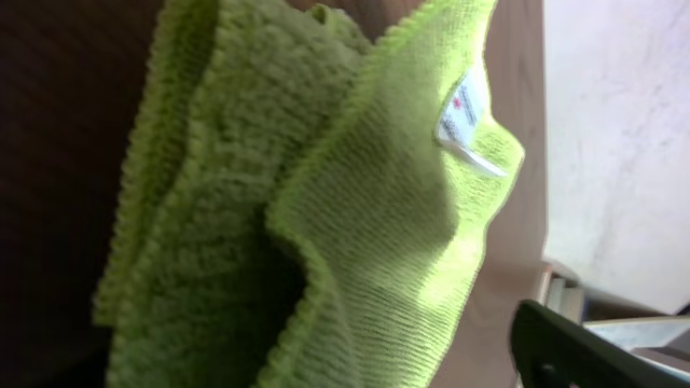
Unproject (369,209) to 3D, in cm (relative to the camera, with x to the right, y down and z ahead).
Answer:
(0.5, 0.4, 8.7)

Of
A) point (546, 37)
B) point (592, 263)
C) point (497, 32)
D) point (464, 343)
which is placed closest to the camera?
point (497, 32)

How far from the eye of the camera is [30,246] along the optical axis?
2.64 inches

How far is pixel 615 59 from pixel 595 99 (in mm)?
75

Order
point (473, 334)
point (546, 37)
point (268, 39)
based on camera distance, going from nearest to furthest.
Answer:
point (268, 39), point (473, 334), point (546, 37)

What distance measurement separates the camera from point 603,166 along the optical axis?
2.078ft

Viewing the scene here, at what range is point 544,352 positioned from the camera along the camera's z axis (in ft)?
0.24

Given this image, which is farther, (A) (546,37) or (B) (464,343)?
(A) (546,37)

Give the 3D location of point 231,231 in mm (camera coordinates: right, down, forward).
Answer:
(-22, 7, 65)

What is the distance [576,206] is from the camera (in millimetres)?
774

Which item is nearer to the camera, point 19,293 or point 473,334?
point 19,293

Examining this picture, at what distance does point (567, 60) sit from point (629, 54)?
0.07 meters

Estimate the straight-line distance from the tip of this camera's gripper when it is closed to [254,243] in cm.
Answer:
4.0

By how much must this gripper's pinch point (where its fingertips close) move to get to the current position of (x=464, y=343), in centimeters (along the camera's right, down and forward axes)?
(12.3, 12.2, 26.9)

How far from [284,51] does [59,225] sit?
57mm

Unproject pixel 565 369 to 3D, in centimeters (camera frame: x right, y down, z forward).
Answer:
(4.2, 3.3, 6.6)

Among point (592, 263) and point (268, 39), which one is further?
point (592, 263)

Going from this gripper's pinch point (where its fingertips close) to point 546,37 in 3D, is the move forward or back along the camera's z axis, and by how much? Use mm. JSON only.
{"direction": "forward", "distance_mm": 347}

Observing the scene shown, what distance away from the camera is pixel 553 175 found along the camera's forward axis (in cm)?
70.0

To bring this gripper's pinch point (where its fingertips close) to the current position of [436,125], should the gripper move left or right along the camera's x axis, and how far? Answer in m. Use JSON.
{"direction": "right", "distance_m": 0.027}

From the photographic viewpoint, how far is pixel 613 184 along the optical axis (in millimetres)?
670

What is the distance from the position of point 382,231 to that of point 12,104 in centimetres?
7.9

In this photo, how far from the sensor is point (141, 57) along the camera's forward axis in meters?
0.08

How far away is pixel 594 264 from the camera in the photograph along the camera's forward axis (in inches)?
39.55

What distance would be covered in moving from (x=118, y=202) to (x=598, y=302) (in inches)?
62.68

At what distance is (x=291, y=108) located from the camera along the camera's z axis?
6.7 cm

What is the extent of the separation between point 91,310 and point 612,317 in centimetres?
176.9
